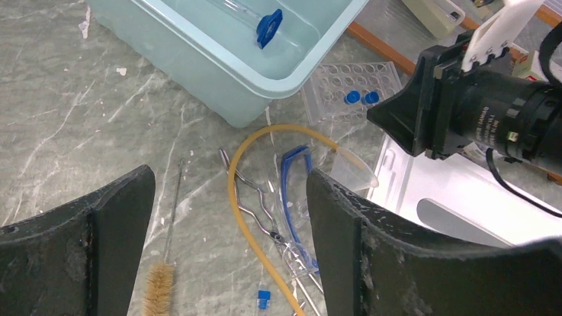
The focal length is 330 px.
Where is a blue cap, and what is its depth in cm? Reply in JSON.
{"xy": [268, 27], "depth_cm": 42.9}
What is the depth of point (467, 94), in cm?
25.5
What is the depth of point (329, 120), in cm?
44.2
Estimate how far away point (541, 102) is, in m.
0.222
